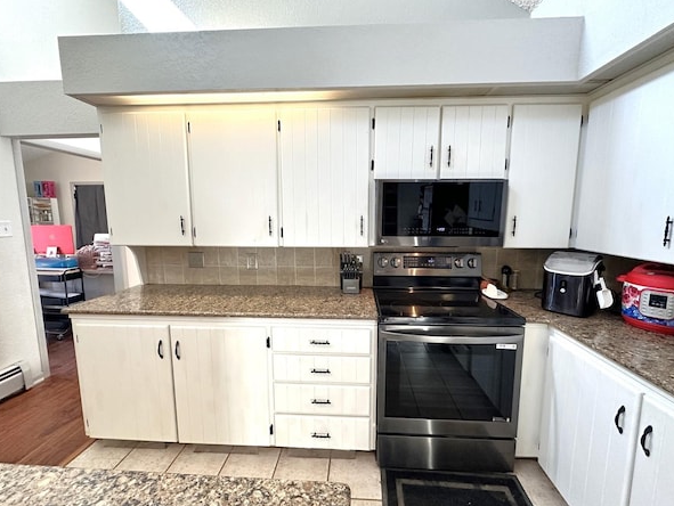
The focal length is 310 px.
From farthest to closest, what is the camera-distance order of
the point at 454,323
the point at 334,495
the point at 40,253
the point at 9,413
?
the point at 40,253 > the point at 9,413 > the point at 454,323 > the point at 334,495

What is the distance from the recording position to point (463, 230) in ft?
6.23

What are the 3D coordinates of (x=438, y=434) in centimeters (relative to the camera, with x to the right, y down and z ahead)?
(58, 103, 174)

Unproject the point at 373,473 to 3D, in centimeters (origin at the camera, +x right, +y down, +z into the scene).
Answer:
(21, 127, 177)

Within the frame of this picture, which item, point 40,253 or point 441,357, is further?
point 40,253

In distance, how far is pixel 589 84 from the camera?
1692mm

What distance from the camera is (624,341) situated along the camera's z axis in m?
1.36

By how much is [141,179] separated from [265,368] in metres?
1.47

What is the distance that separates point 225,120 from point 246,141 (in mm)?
189

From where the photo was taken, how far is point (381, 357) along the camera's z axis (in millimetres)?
1721

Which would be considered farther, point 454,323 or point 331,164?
point 331,164

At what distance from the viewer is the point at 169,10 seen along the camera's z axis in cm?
218

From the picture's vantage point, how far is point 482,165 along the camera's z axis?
6.23 ft

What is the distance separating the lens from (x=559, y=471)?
60.8 inches

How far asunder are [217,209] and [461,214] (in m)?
1.57

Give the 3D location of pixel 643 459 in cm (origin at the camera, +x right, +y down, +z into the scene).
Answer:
(110, 74, 109)

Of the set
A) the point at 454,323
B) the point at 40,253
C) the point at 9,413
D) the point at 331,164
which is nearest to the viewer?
the point at 454,323

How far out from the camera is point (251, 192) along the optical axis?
6.62 ft

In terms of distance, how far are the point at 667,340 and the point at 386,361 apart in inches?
50.1

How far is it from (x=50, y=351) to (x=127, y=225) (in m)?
2.42

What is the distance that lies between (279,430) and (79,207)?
5850 mm

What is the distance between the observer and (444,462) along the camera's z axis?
1762 millimetres

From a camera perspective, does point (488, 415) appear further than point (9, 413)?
No
